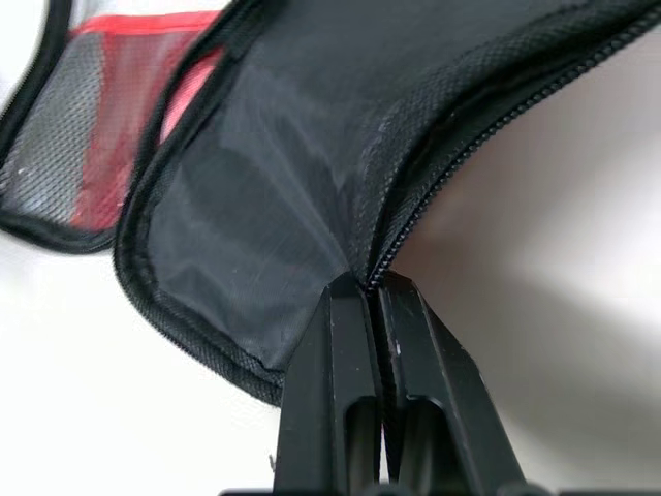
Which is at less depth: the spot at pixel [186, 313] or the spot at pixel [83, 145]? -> The spot at pixel [186, 313].
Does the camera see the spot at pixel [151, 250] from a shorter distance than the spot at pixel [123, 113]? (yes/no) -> Yes.
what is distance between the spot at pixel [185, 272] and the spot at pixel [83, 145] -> About 9.6 cm.
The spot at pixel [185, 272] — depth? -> About 14.1 cm.
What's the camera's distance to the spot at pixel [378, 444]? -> About 6.3 cm.
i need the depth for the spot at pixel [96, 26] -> About 19.9 cm.
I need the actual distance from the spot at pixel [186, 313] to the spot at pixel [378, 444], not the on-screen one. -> About 8.9 cm.
